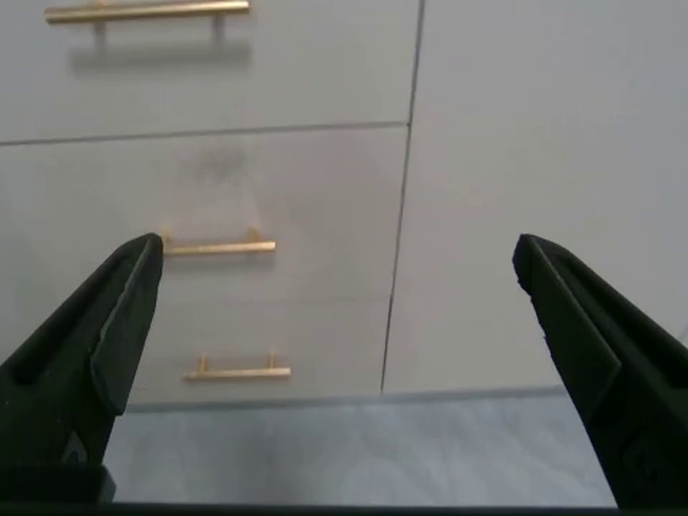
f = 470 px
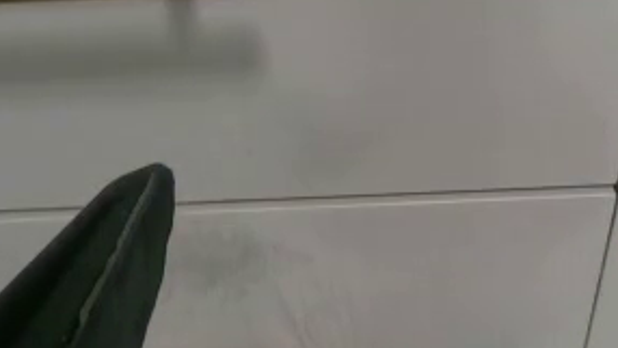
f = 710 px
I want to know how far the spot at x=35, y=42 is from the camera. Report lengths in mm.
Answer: approximately 231 mm
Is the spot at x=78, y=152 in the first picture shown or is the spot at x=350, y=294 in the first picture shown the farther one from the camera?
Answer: the spot at x=350, y=294 in the first picture shown
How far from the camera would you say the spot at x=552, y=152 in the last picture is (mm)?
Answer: approximately 247 mm
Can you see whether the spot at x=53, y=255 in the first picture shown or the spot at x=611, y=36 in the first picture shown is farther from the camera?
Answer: the spot at x=53, y=255 in the first picture shown
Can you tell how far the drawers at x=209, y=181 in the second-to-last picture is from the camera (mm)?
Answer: approximately 460 mm
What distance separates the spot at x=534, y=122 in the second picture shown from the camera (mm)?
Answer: approximately 239 mm
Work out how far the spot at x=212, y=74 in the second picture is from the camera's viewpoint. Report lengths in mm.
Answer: approximately 234 mm
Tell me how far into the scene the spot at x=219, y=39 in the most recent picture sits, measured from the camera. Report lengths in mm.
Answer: approximately 226 mm
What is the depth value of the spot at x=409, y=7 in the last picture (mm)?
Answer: approximately 214 mm
